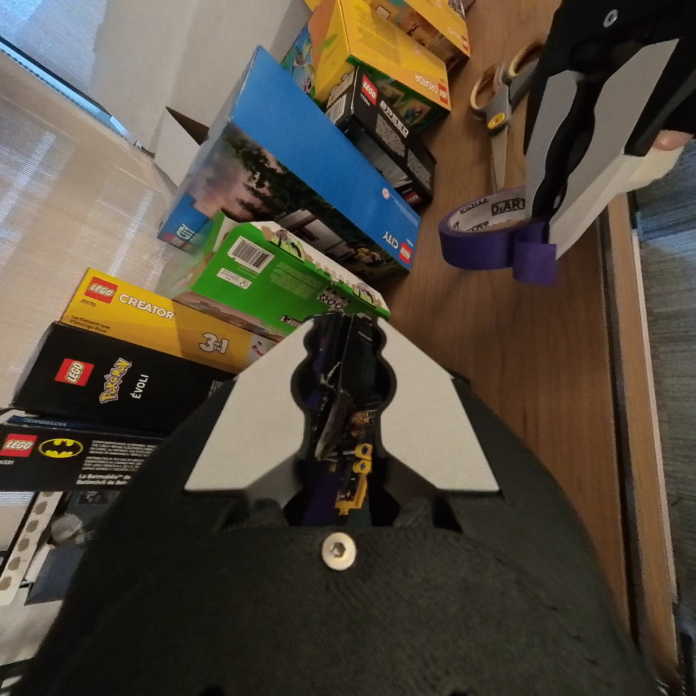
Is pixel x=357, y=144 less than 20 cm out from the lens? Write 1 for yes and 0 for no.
0
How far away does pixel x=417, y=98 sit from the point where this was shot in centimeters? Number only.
34.5
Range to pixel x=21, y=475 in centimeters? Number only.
20.8
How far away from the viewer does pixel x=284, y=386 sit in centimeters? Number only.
9.2
